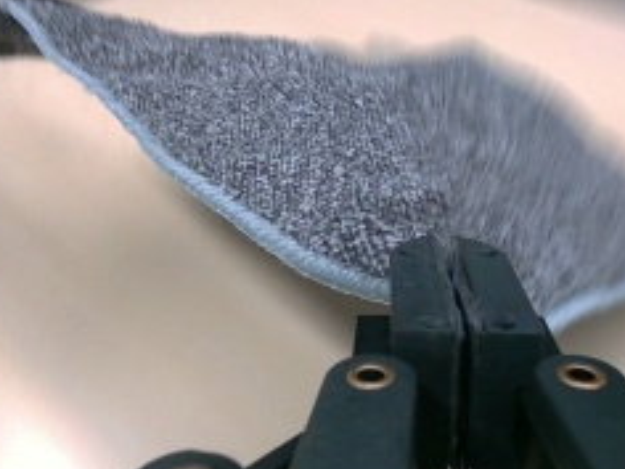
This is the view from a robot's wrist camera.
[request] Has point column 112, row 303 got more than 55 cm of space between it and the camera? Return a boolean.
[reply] False
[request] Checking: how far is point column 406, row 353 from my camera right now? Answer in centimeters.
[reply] About 7.9 cm.
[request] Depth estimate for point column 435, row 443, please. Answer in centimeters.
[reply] About 8.0 cm.
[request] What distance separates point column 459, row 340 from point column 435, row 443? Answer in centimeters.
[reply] About 1.5 cm.
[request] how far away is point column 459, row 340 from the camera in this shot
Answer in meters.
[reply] About 0.080 m.
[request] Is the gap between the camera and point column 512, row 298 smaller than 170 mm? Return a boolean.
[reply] True
